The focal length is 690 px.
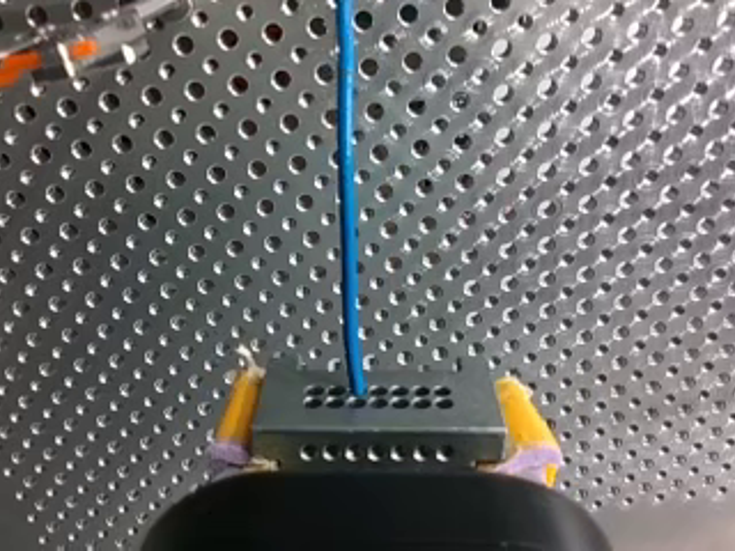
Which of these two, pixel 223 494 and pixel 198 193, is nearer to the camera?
pixel 223 494

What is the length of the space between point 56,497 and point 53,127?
9.35 inches

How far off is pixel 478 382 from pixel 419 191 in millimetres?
232

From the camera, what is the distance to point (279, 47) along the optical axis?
312 mm

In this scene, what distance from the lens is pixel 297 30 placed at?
30.9 cm

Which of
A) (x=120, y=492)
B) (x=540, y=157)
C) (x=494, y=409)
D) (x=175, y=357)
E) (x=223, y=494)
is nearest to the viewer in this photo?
(x=223, y=494)

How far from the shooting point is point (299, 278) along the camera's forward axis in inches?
14.35

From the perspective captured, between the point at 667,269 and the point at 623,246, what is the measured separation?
1.16 inches

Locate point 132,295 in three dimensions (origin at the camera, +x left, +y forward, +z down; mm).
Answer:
(126, 371, 11)

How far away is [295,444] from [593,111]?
0.873 ft

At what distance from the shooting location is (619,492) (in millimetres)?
438

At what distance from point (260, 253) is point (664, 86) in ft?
0.688

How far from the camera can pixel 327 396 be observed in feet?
0.388

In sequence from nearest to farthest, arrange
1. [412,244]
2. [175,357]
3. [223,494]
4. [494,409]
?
[223,494], [494,409], [412,244], [175,357]

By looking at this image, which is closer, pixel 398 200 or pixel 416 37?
pixel 416 37

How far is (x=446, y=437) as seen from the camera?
110 mm

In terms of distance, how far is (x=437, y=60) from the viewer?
315 millimetres

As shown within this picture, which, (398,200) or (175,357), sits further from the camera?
(175,357)

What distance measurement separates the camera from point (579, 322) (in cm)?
37.9

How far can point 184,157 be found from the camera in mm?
334

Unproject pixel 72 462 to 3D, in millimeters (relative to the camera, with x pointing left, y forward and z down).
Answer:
(181, 424, 115)

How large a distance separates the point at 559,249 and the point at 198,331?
19.9 cm

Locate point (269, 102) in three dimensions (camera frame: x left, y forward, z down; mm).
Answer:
(46, 328, -81)
